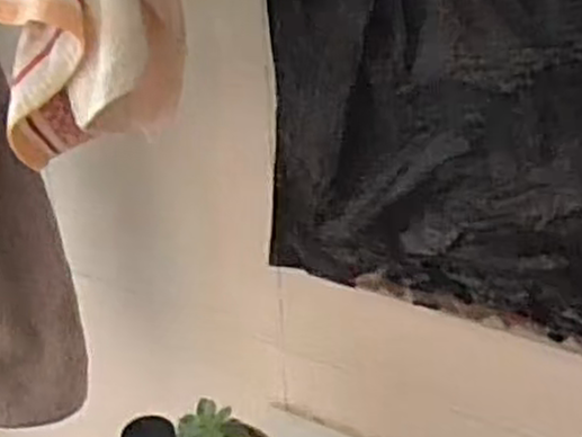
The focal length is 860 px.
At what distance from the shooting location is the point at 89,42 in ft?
1.873

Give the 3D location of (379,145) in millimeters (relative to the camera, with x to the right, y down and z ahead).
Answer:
(66, -55, 658)

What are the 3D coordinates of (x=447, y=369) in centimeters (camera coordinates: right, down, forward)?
(13.9, 13.6, 80.0)

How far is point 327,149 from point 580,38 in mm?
205

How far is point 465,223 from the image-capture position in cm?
65.2

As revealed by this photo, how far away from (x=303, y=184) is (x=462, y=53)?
0.569ft

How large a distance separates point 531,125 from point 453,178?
0.073m

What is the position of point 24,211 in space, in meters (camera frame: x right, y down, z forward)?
(-0.239, -0.006, 0.748)

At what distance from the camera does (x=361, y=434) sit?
837mm

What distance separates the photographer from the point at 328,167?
68.7cm

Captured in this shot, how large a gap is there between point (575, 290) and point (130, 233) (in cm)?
46.1

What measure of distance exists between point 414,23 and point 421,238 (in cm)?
16.9

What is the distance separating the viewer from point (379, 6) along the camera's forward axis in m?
0.602

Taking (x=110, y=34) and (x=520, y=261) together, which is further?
(x=520, y=261)

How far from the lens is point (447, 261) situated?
67.7 cm

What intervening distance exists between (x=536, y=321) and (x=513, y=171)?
12.5 cm

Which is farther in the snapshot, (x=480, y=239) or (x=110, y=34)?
(x=480, y=239)

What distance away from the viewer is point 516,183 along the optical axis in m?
0.616

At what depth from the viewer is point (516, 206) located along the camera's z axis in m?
0.624

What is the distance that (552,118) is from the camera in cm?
58.3
